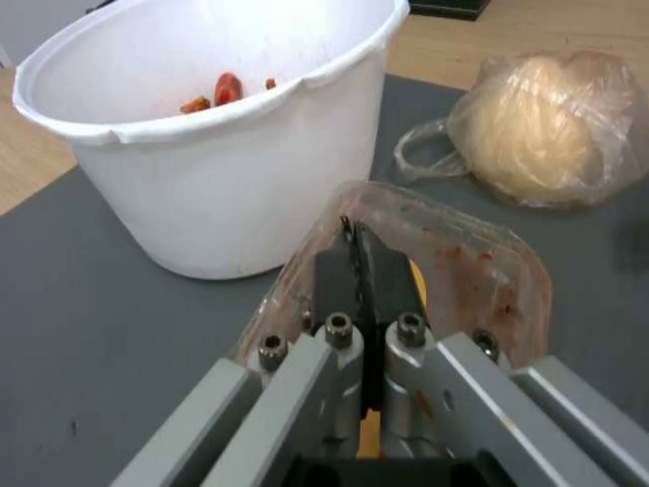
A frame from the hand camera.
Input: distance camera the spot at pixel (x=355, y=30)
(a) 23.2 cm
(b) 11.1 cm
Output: a
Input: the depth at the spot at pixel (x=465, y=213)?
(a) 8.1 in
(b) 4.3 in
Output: a
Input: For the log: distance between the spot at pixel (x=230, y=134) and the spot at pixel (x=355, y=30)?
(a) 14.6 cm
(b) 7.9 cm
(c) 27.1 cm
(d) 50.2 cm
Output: a
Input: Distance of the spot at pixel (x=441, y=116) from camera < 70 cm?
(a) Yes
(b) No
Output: a
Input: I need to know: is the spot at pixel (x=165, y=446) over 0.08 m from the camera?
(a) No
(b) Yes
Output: a
